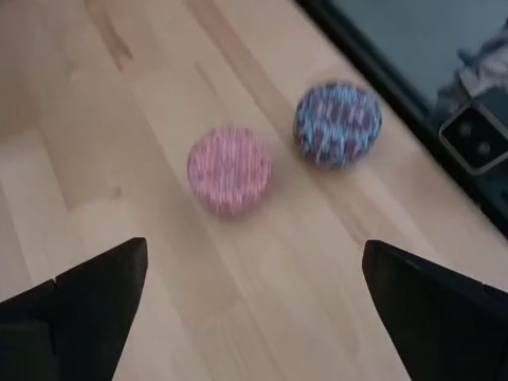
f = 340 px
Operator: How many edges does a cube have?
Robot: 12
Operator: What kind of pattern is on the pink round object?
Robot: Lighter and darker pink streaks
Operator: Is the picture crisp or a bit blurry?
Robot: It's a bit blurry, with soft edges on the objects and the table.
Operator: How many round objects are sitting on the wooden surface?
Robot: two
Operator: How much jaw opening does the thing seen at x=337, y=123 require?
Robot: 6.2 cm.
